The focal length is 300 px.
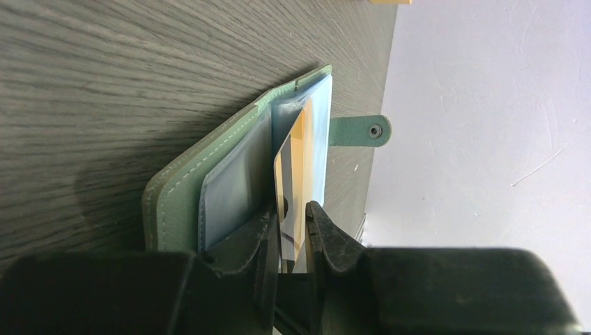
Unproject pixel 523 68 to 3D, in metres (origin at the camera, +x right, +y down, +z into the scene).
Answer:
(0.461, -0.204, 0.603)

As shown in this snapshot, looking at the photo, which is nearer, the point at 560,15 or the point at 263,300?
the point at 263,300

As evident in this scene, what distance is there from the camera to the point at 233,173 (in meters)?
0.100

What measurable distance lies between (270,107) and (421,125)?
24.94 inches

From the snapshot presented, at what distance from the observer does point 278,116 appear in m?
0.126

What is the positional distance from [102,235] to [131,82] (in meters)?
0.034

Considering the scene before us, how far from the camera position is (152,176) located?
76 millimetres

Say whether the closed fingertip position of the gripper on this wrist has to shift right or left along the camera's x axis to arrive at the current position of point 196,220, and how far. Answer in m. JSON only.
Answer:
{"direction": "left", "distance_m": 0.026}

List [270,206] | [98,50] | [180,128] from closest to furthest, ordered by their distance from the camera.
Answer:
[98,50], [180,128], [270,206]

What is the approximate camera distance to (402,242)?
2.410ft

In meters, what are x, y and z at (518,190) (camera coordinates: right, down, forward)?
(0.475, 0.044, 0.633)

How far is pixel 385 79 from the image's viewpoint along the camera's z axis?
0.655 meters

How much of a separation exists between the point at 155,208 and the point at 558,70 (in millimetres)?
780

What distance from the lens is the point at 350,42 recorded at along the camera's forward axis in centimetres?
27.2

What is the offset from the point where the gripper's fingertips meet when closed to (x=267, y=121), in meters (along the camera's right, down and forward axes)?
(-0.009, -0.037, -0.027)

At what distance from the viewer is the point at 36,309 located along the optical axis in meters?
0.030

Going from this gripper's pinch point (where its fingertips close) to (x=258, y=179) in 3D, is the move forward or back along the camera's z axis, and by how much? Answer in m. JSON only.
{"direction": "back", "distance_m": 0.027}

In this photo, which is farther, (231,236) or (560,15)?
(560,15)

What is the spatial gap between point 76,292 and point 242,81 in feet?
0.294

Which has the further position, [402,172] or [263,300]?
[402,172]

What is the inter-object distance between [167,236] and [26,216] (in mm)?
30

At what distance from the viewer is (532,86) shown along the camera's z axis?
60.2cm

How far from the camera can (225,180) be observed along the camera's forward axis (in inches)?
3.79

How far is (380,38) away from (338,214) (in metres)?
0.278

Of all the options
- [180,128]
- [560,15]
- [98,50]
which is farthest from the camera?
[560,15]

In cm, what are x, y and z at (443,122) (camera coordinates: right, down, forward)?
(32.8, -10.4, 66.4)

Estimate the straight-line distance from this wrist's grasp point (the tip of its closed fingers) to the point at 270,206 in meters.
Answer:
0.021
